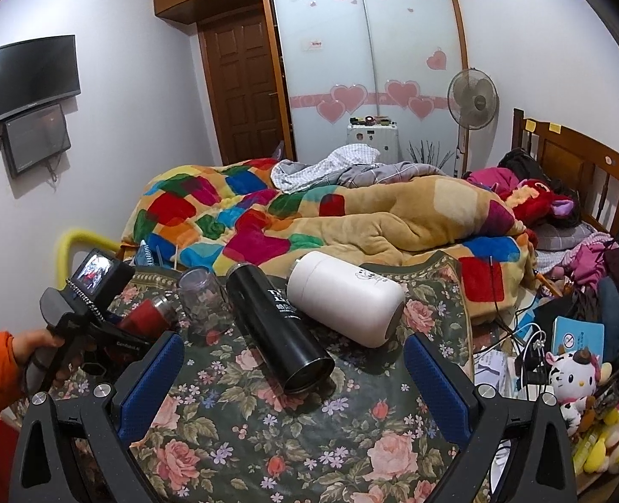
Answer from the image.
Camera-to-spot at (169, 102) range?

Approximately 1.86 metres

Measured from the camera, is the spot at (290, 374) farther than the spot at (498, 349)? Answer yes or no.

No

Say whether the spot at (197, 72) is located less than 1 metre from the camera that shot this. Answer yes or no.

No

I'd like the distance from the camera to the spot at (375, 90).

Approximately 1.74 metres

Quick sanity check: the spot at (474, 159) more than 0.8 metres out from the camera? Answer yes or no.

Yes

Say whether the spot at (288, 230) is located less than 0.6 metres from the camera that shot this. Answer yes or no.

No

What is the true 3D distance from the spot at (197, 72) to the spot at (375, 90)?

Approximately 1.94 metres

